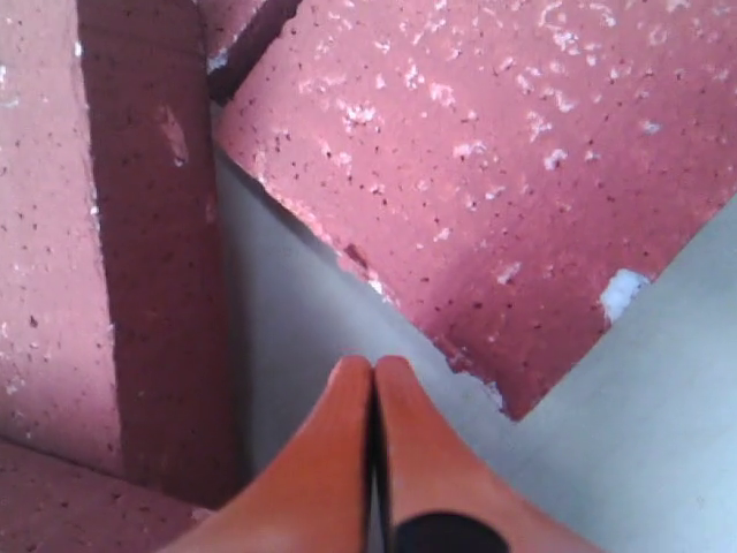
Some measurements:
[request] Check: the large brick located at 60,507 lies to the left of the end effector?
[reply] yes
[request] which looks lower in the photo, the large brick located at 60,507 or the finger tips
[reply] the large brick located at 60,507
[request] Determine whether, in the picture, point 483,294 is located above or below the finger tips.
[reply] above
